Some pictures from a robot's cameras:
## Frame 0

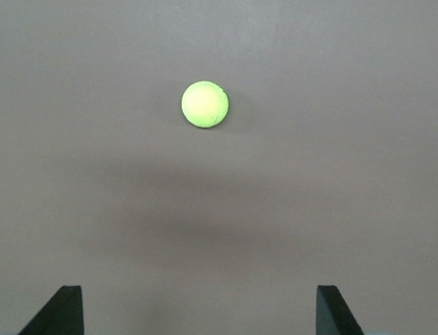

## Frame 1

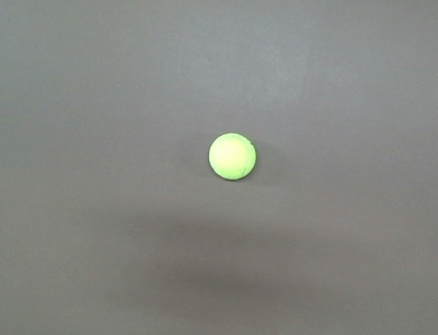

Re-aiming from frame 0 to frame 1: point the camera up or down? up
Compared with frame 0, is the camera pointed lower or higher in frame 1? higher
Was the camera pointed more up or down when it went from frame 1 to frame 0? down
